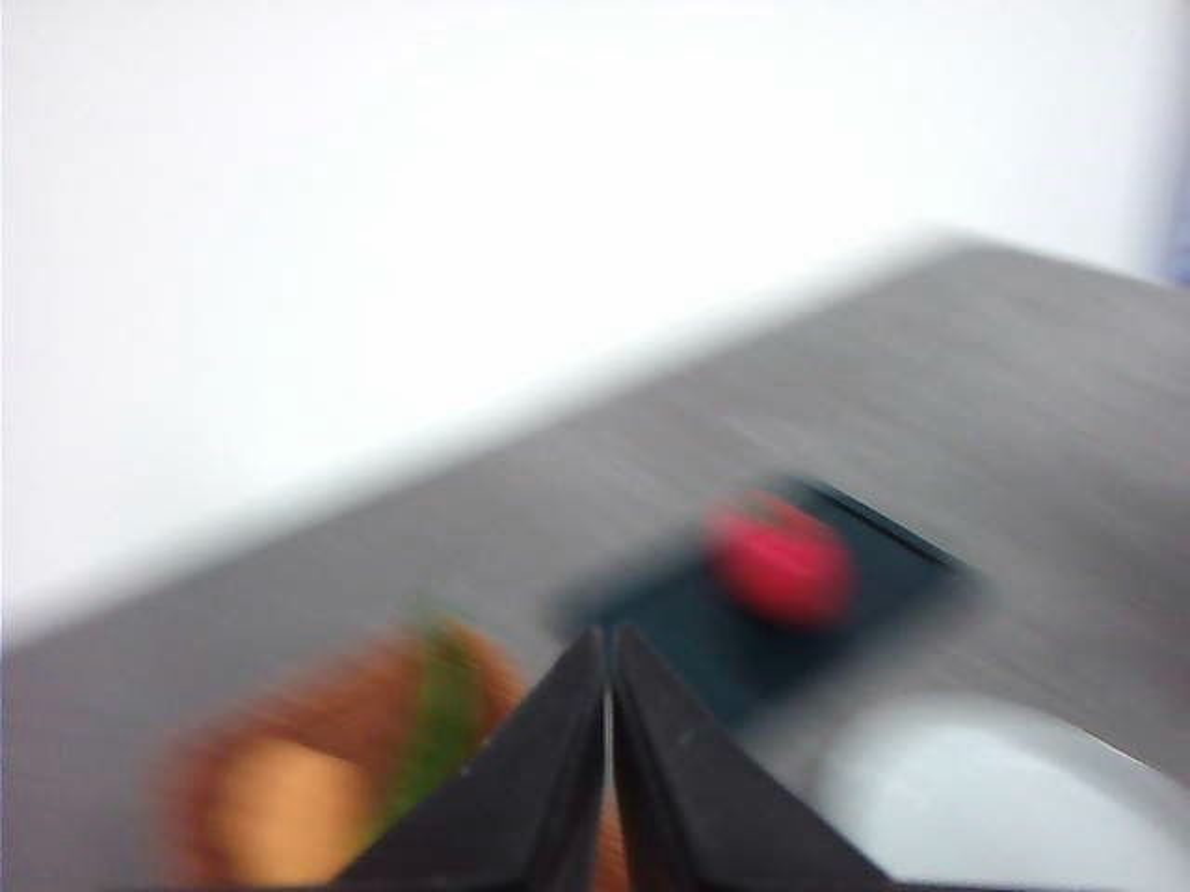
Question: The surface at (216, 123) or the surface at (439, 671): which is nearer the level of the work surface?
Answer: The one that's lower is the surface at (439, 671).

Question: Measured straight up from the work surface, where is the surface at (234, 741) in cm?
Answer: Relative to the work surface, the height of the surface at (234, 741) is 5.9 centimetres.

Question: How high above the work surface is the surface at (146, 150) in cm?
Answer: Measured up from the work surface, the surface at (146, 150) is at 31.0 centimetres.

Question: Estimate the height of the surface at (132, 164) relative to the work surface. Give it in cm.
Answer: Measured up from the work surface, the surface at (132, 164) is at 30.3 centimetres.

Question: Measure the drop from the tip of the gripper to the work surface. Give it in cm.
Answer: The fingertips are 33.5 centimetres off the work surface.

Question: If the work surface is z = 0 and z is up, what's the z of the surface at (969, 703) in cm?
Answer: The surface at (969, 703) is 1.6 centimetres above the work surface.

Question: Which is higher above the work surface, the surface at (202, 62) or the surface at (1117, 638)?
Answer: Of the surface at (202, 62) and the surface at (1117, 638), the surface at (202, 62) is higher.

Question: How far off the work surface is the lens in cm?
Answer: The lens's height over the work surface is 42.6 centimetres.

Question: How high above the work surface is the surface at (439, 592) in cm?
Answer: Measured up from the work surface, the surface at (439, 592) is at 0.0 centimetres.

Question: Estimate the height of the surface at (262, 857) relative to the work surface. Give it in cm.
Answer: The surface at (262, 857) is 6.0 centimetres above the work surface.

